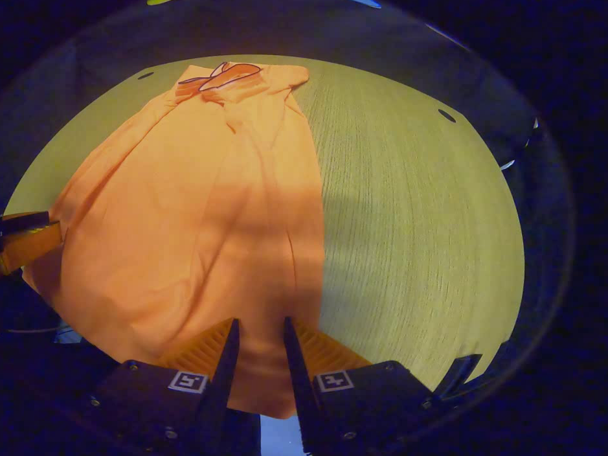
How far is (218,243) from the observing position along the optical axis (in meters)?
0.144

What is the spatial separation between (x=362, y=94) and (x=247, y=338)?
0.437 m

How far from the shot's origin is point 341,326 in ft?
0.463

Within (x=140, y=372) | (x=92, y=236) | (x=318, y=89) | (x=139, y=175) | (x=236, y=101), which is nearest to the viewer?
(x=140, y=372)

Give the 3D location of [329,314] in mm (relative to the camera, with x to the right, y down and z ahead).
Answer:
(22, 73, 143)

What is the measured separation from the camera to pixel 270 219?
160 mm

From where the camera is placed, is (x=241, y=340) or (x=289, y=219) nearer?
(x=241, y=340)

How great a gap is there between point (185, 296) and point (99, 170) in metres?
0.199

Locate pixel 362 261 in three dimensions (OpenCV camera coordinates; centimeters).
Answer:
(4.9, 3.0, 16.4)

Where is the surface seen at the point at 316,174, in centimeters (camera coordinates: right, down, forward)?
(1.3, -5.6, 18.7)

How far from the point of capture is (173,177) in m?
0.159

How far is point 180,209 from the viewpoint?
14.9 cm

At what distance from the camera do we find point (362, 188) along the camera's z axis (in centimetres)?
19.3

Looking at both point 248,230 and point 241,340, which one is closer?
point 241,340

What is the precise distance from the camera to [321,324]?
0.139 metres

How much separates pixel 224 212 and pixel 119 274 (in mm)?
110

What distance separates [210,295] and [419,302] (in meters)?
0.178

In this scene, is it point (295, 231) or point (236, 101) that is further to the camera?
point (236, 101)

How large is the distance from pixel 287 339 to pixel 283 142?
0.652 ft

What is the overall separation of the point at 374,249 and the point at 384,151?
0.141m

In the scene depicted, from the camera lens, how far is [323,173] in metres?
0.192

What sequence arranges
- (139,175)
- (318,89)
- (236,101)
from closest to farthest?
1. (139,175)
2. (236,101)
3. (318,89)

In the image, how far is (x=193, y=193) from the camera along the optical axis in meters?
0.157
